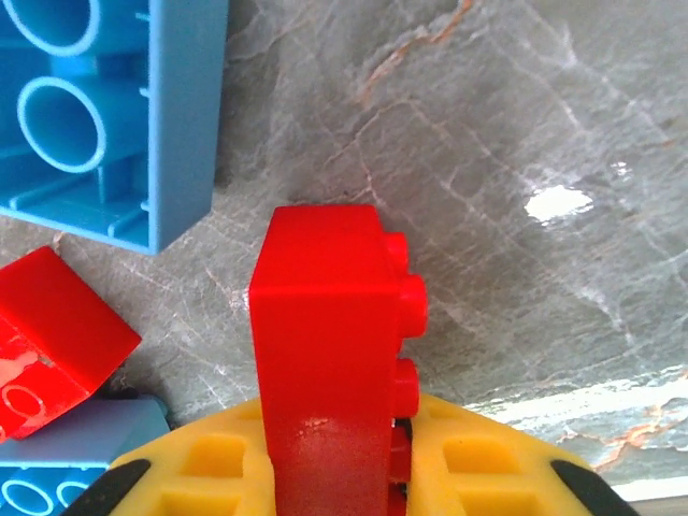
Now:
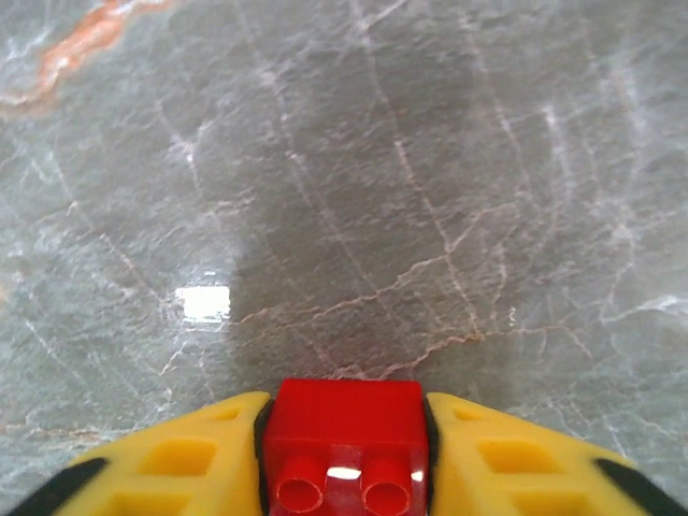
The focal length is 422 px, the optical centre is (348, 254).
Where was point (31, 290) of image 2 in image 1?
out of view
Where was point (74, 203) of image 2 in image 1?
out of view
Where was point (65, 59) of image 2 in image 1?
out of view
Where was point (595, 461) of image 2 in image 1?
on the gripper
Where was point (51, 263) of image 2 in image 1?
out of view
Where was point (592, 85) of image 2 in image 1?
out of view
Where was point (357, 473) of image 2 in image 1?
out of view
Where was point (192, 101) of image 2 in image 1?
out of view
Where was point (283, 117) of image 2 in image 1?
out of view
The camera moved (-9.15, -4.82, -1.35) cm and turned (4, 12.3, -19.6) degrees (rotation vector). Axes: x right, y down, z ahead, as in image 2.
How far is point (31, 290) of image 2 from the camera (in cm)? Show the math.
In image 1: out of view, so can't triangulate
Estimated depth ≈ 9.4 cm
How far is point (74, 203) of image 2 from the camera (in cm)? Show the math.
In image 1: out of view, so can't triangulate
Estimated depth ≈ 8.7 cm
